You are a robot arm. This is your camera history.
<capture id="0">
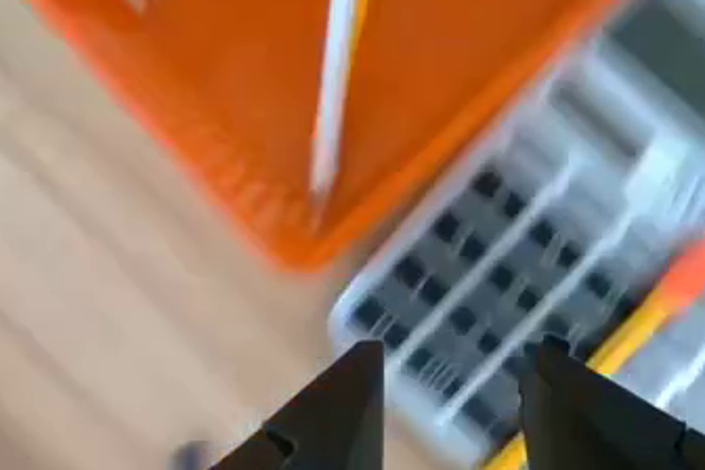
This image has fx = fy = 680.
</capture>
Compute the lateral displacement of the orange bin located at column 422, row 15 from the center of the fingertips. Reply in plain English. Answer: My estimate is 0.2 centimetres to the left.
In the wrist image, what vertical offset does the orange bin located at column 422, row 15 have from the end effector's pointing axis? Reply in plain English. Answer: 5.0 centimetres up in the wrist view.
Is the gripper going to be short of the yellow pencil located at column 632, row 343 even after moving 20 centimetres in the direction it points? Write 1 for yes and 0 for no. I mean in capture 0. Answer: 0
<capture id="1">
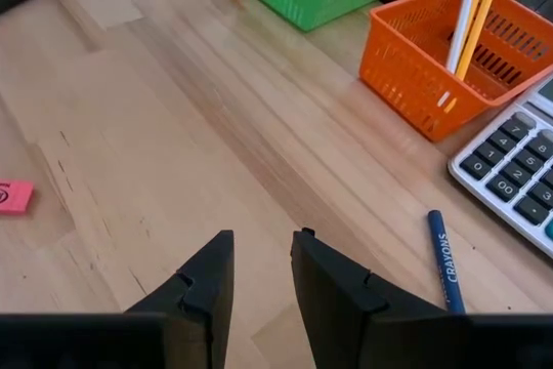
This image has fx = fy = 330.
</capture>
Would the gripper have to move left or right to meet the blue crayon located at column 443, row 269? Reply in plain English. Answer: Should be right.
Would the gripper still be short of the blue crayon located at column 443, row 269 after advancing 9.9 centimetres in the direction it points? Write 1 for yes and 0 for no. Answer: 0
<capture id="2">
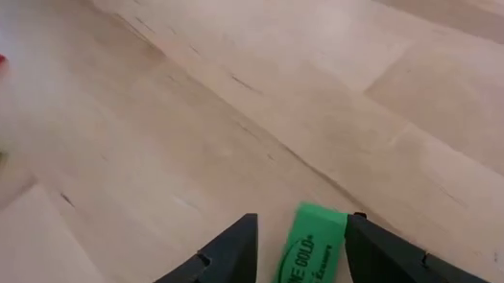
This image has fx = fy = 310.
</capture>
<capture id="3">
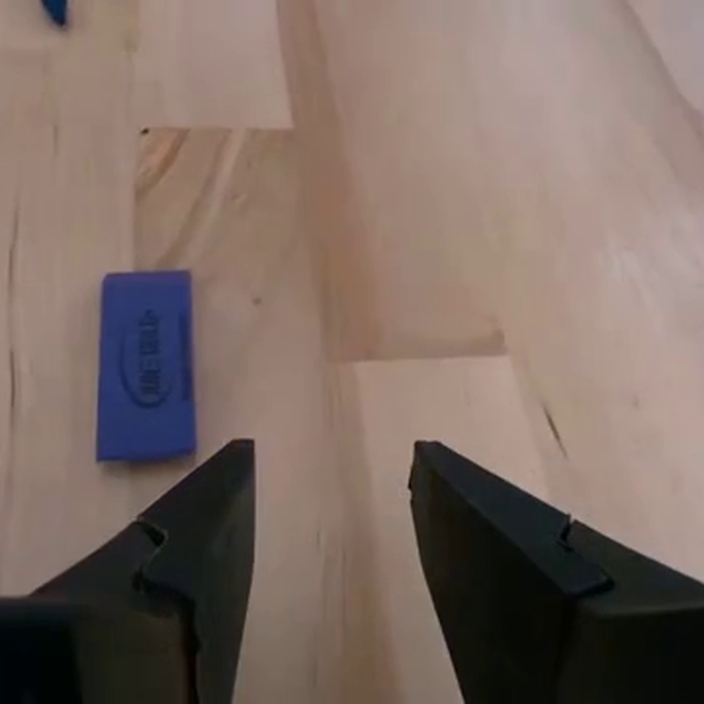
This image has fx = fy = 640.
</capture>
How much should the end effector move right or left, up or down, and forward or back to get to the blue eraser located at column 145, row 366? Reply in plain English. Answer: That's 4.0 centimetres to the left, 0.4 centimetres up and 3.4 centimetres forward.
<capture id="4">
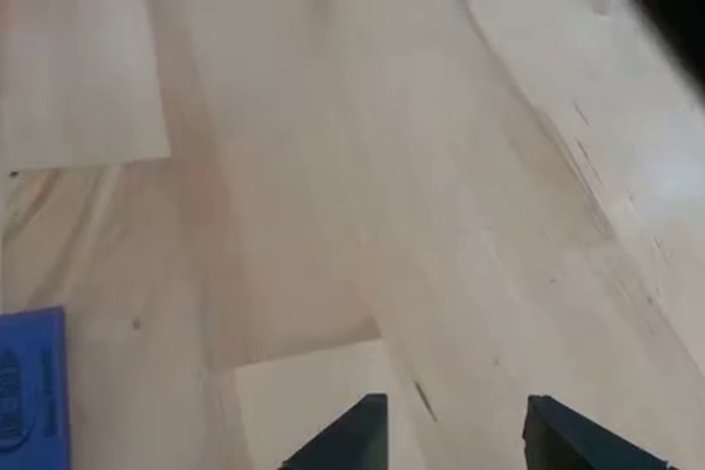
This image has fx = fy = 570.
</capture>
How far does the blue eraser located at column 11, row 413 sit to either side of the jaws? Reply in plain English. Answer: 9.7 centimetres to the left to line up with the blue eraser located at column 11, row 413.
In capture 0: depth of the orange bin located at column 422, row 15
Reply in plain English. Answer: I'd estimate 21.7 centimetres.
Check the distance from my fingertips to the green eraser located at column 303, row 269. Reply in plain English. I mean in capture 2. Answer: I'd put it at 1.5 centimetres.
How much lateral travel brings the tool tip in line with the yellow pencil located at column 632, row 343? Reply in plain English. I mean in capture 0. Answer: Probably 5.7 centimetres to the right.
